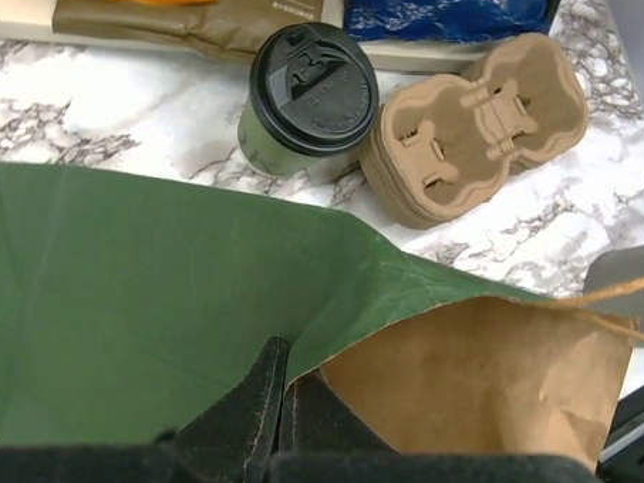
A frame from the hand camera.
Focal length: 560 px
Q1. What's the z-distance of the surface at (x=6, y=84) from the camera?
1: 19 cm
2: 41 cm
A1. 2

Q2. Which is farther away in this picture, the surface at (x=569, y=201) or the surface at (x=300, y=44)?
1: the surface at (x=300, y=44)
2: the surface at (x=569, y=201)
A2. 2

Q3. Which object lies further away from the lens, the surface at (x=607, y=29) or the surface at (x=395, y=202)?
1: the surface at (x=607, y=29)
2: the surface at (x=395, y=202)
A3. 1

Q4. what depth is the surface at (x=248, y=183) at
1: 23 cm
2: 33 cm
3: 46 cm
A4. 3

Q5. Depth reading at the surface at (x=488, y=4)?
1: 26 cm
2: 48 cm
3: 14 cm
A5. 2

